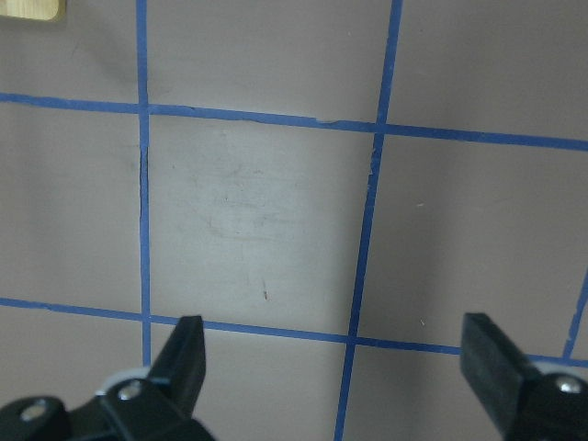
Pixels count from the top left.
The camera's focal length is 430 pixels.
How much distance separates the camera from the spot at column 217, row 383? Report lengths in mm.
Its depth is about 516 millimetres.
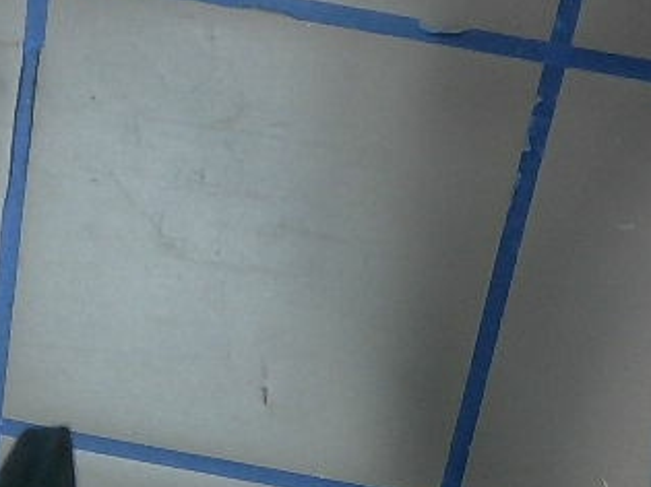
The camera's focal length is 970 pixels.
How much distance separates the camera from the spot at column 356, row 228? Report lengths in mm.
Its depth is about 464 millimetres.
